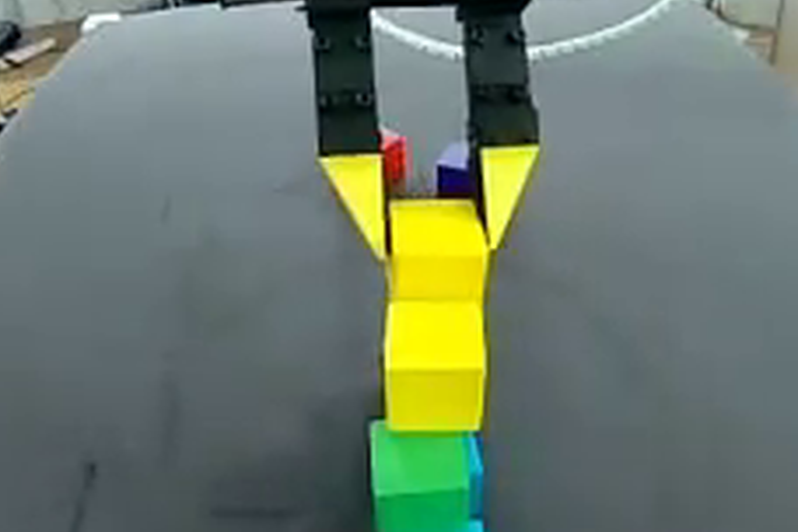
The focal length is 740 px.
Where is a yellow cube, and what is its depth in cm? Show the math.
Pixel: (435, 337)
Edge pixels: (435, 302), (435, 432)
Span in the image = 432 - 302 = 130 px
Real span ≈ 4.2 cm
Depth = focal length × real span / span in the image = 740 × 4.2 / 130 = 23.9 cm
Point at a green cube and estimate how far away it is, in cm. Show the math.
Pixel: (421, 470)
Edge pixels: (372, 481), (470, 481)
Span in the image = 470 - 372 = 98 px
Real span ≈ 3.1 cm
Depth = focal length × real span / span in the image = 740 × 3.1 / 98 = 23.4 cm
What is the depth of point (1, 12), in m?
3.02
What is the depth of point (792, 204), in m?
0.42
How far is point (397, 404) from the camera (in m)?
0.23
